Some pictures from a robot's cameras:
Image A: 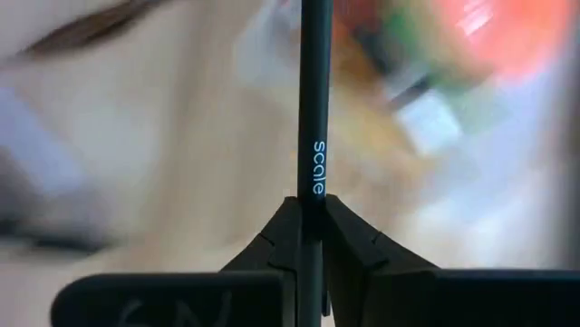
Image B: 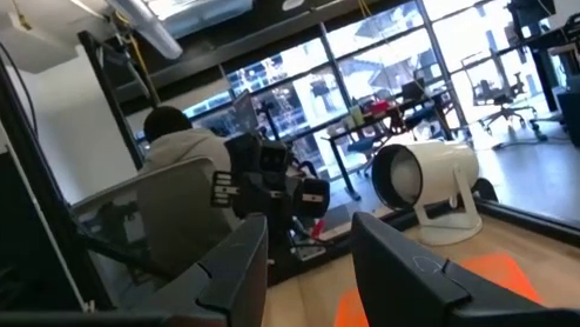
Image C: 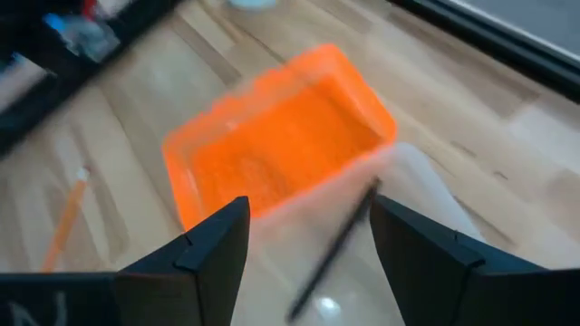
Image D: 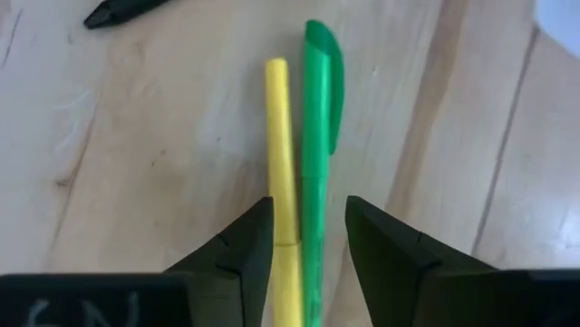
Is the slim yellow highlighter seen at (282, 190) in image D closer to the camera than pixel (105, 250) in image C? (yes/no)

yes

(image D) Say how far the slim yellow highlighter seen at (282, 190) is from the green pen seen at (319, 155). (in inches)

approx. 0.8 in

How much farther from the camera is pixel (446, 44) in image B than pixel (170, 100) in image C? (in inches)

155.3 in

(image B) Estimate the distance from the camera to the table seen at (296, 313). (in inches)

approx. 23.3 in

